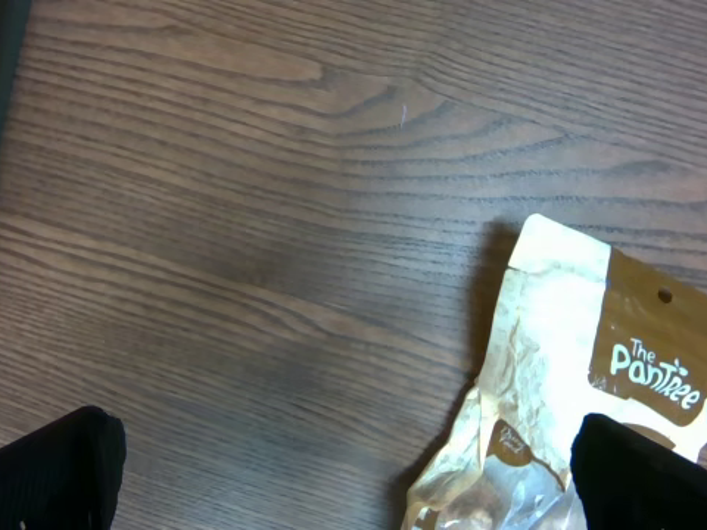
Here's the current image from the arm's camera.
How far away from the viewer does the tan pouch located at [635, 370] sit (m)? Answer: roughly 0.208 meters
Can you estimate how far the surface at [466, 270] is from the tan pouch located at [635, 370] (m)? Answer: roughly 0.089 meters
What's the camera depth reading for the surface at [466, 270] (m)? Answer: roughly 0.255 meters
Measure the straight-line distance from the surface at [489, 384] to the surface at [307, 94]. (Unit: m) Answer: roughly 0.176 meters
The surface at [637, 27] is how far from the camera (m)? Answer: roughly 0.250 meters
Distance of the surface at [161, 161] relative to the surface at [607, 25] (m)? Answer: roughly 0.246 meters
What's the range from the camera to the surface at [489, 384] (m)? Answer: roughly 0.237 meters
